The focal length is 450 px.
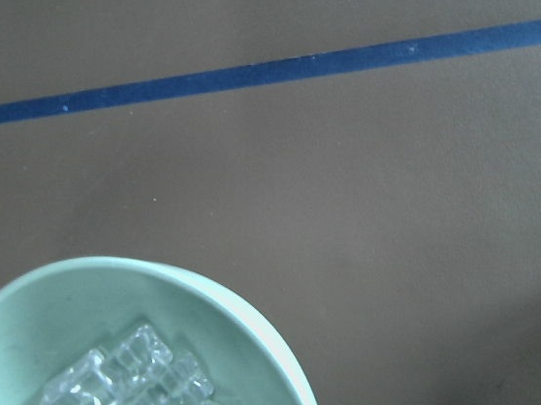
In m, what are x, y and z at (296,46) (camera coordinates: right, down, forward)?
(0.012, -0.071, 0.205)

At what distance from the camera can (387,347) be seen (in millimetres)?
204

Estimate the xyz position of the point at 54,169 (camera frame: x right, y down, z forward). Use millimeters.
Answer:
(-111, -17, 233)

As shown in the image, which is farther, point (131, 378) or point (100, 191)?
point (100, 191)

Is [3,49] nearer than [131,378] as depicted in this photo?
No

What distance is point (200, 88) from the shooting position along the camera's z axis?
21.5 centimetres

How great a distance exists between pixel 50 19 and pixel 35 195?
89mm

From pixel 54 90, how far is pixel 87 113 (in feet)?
0.07

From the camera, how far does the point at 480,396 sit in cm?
19.7

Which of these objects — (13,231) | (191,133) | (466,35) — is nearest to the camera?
(466,35)

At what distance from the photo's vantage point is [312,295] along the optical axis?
8.26 inches

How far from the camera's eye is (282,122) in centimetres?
20.8

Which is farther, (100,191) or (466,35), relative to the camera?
(100,191)

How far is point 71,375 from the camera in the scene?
19.2cm

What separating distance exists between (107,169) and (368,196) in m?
0.13

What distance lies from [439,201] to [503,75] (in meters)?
0.06

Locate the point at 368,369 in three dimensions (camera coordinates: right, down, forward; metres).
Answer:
(0.046, 0.078, 0.206)

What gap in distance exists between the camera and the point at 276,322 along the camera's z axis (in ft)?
0.70

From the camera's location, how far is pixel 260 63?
20.9 cm

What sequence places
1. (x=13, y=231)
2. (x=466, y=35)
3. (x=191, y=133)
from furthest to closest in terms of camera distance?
(x=13, y=231)
(x=191, y=133)
(x=466, y=35)

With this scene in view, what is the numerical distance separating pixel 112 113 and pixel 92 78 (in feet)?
0.07

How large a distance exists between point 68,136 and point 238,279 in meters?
0.11

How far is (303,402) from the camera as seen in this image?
187 millimetres
